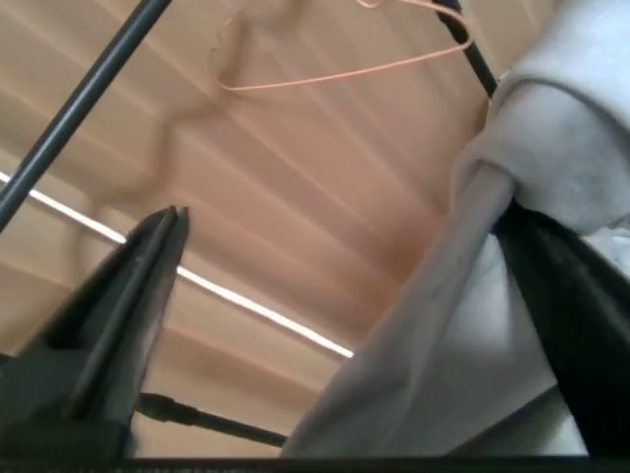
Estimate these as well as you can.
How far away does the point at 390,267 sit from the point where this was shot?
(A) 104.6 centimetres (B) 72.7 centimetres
A
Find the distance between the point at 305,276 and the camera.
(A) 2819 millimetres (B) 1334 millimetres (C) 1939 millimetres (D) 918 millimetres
D
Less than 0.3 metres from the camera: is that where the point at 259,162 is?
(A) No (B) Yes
A
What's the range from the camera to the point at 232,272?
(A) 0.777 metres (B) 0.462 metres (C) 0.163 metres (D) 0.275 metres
A
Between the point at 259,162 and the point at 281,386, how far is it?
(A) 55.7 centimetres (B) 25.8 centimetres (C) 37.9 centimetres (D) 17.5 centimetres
A
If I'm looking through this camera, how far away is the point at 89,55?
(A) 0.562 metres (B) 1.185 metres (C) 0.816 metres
A
